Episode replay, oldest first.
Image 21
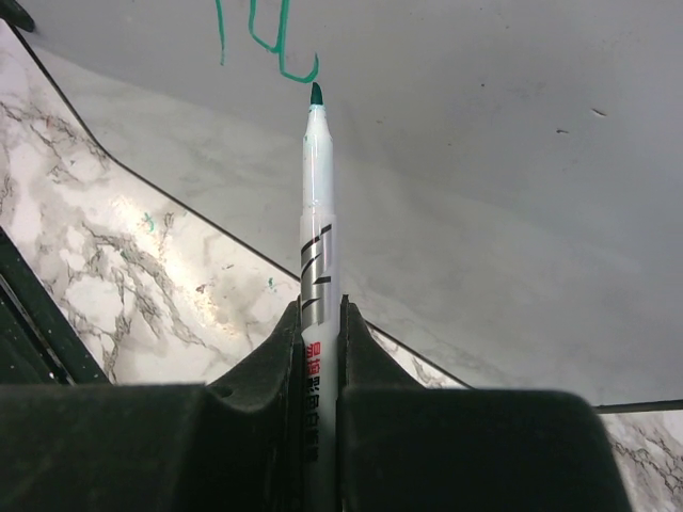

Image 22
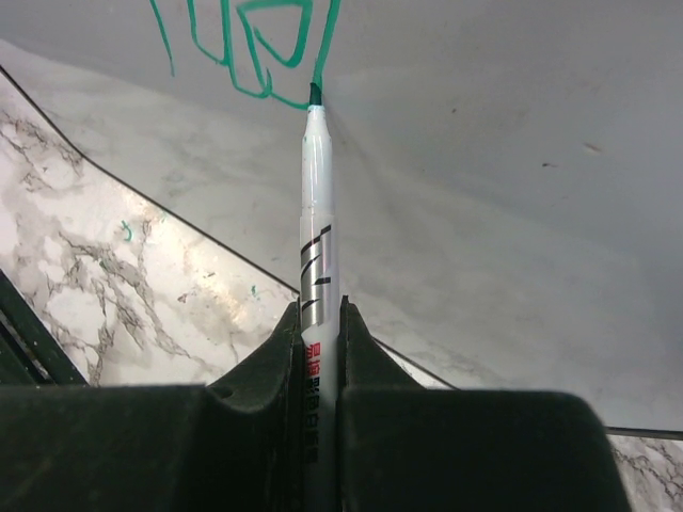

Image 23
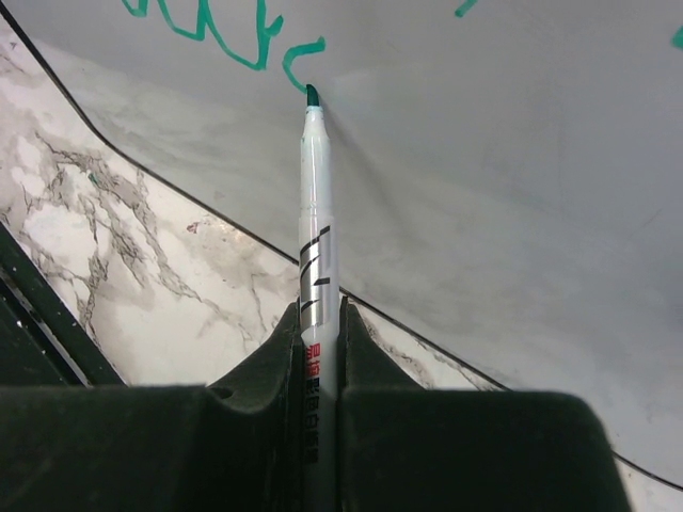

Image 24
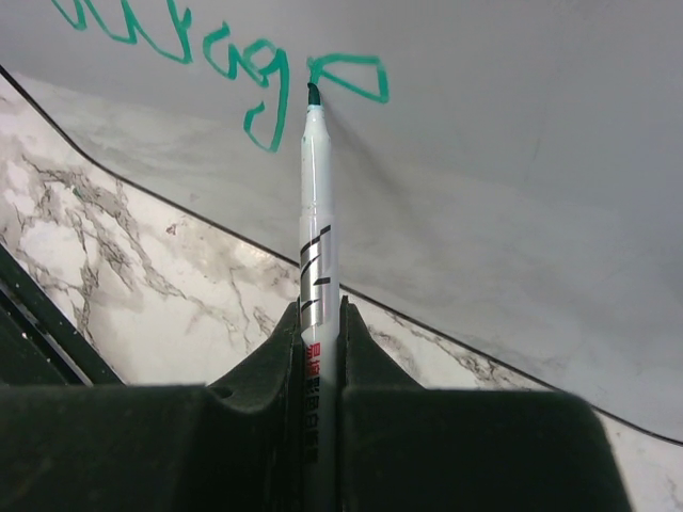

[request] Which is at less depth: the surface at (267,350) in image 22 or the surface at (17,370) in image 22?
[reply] The surface at (267,350) in image 22
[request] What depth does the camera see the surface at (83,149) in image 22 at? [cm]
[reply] Approx. 36.3 cm
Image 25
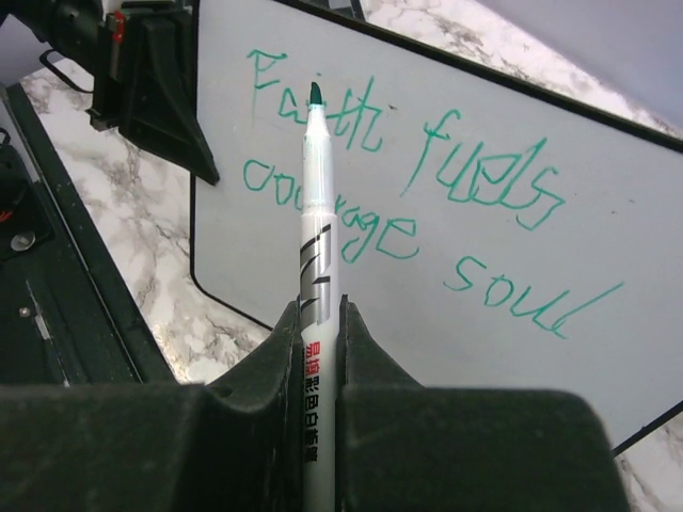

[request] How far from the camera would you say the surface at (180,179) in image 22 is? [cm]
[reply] Approx. 35.3 cm
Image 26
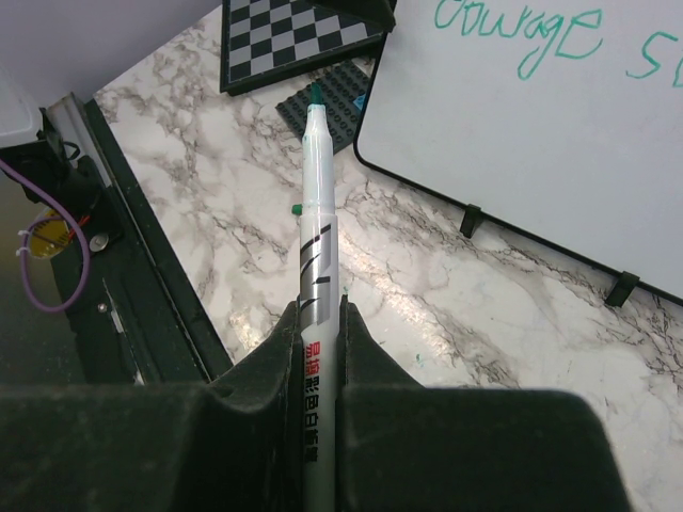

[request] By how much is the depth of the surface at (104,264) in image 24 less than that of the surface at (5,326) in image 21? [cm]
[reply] 6.8 cm
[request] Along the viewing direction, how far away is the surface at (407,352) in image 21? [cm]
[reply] Approx. 33.7 cm
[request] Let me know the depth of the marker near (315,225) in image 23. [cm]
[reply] Approx. 10.4 cm
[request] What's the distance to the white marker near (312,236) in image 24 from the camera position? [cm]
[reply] Approx. 10.6 cm
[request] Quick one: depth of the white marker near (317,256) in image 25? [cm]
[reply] Approx. 10.7 cm
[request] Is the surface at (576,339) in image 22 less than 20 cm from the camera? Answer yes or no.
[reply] No
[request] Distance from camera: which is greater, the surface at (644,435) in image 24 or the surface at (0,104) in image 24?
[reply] The surface at (0,104) in image 24
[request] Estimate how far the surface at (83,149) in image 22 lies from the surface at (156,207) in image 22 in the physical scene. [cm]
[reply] Approx. 8.7 cm
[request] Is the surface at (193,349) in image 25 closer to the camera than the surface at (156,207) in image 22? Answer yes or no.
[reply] No
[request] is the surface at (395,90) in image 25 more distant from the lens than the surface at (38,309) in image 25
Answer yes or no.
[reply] No
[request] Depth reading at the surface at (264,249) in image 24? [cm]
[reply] Approx. 28.1 cm
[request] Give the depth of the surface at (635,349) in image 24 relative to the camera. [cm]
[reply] Approx. 25.3 cm
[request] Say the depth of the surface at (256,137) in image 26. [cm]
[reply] Approx. 58.8 cm
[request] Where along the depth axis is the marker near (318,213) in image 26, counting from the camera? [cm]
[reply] Approx. 10.6 cm
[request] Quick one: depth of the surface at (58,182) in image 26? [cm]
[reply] Approx. 53.7 cm
